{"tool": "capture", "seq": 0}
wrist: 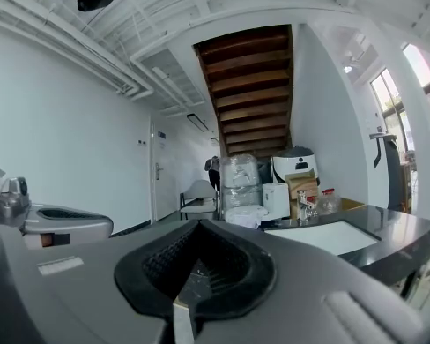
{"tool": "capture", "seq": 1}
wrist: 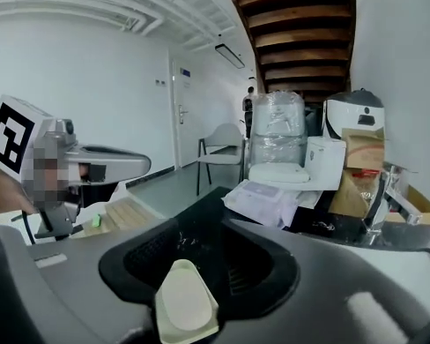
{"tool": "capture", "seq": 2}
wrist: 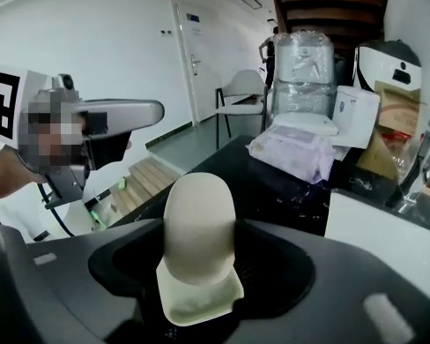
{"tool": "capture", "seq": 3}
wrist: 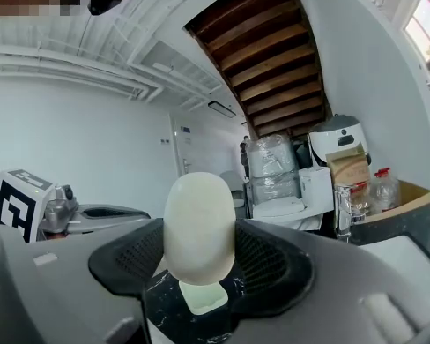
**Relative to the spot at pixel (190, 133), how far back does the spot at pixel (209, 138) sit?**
about 1.8 ft

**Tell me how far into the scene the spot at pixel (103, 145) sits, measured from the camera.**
about 4.6 ft

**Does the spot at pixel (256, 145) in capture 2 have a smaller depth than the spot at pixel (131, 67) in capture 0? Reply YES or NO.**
YES

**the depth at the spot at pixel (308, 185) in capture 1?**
about 2.8 ft

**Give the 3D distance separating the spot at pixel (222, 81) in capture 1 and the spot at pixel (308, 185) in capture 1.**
about 10.6 ft

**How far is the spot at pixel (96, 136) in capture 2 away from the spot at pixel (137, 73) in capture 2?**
about 6.0 ft

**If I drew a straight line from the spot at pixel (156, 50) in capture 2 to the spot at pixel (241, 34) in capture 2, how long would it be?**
about 7.4 ft

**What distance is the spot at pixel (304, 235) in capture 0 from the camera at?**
about 1.9 ft

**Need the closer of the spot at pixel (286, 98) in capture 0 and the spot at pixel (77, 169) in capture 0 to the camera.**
the spot at pixel (77, 169) in capture 0

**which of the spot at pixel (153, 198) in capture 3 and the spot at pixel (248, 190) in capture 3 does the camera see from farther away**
the spot at pixel (153, 198) in capture 3

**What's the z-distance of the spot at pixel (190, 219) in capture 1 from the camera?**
about 1.1 ft

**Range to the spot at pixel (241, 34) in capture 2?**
about 7.0 ft

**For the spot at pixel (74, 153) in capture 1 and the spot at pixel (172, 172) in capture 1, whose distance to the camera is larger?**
the spot at pixel (172, 172) in capture 1

